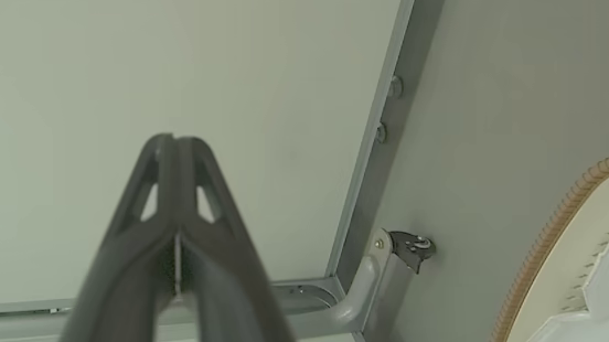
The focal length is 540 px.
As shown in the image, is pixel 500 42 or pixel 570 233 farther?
pixel 500 42

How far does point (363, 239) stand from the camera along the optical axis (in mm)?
1092

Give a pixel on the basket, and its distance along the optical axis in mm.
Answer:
(566, 206), 477 mm

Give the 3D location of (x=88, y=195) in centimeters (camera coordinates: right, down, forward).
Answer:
(-32.9, 4.4, 80.6)

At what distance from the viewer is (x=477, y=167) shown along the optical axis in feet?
2.62

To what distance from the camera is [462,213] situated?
836mm

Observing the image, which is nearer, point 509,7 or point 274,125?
point 509,7

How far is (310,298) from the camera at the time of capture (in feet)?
3.56

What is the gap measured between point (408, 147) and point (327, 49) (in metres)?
0.24

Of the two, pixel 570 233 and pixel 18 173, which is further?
pixel 18 173

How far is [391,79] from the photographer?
0.86 meters

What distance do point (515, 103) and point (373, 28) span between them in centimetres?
20.2

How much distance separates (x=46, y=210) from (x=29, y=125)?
160 millimetres

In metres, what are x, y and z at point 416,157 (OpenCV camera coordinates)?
(0.168, -0.024, 0.930)

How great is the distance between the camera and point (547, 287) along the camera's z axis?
531 millimetres

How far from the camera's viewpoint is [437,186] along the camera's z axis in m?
0.88

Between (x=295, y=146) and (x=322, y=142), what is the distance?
0.04m

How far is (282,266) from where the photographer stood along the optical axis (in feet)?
3.47
